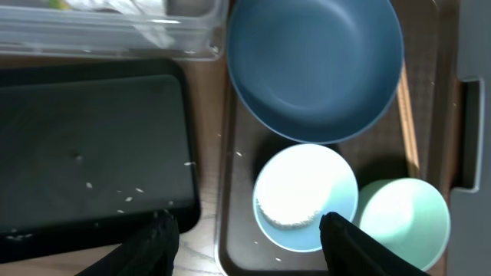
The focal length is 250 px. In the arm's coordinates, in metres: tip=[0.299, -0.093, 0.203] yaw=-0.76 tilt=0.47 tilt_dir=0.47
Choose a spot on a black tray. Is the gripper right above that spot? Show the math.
Black tray: pixel (96, 126)
Going straight down, the gripper lands at: (217, 163)
Gap right in the image ≈ -0.139 m
Gap up in the image ≈ 0.043 m
Image right, in the arm's axes = (cos(yaw), sin(yaw)) = (cos(-0.76), sin(-0.76)) = (0.725, -0.689)
Image up, in the arm's axes = (-sin(yaw), cos(yaw)) = (0.689, 0.725)
Move = gap right × image right + gap up × image up = -0.139 × (0.725, -0.689) + 0.043 × (0.689, 0.725) = (-0.071, 0.127) m
New position = tip + move = (0.299, -0.093) + (-0.071, 0.127) = (0.228, 0.034) m
Length of the move = √((-0.071)² + 0.127²) = 0.145 m
Lined up (within 0.02 m)? 0.145 ≥ 0.02, so no
